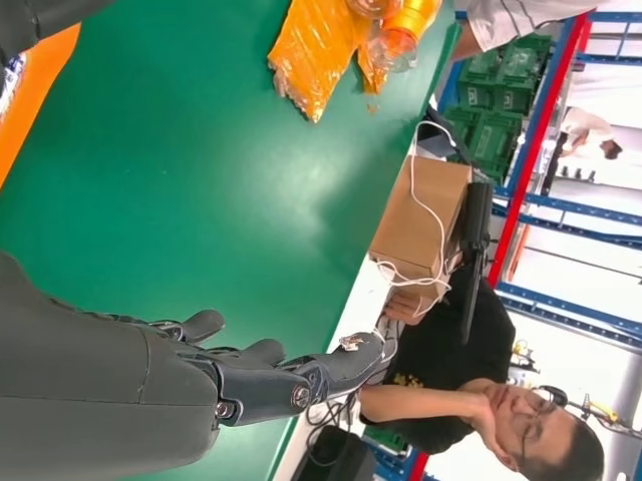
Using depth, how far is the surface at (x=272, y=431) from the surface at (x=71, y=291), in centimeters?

approximately 45.6 cm

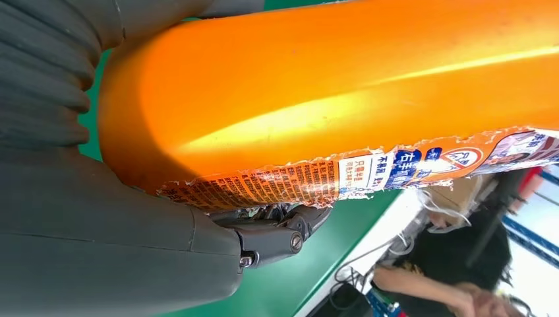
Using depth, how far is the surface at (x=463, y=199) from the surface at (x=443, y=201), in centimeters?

approximately 4.0 cm

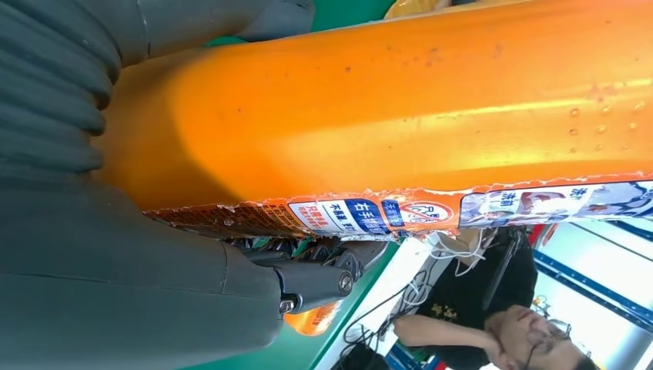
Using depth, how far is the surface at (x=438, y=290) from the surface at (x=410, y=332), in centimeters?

approximately 15.0 cm

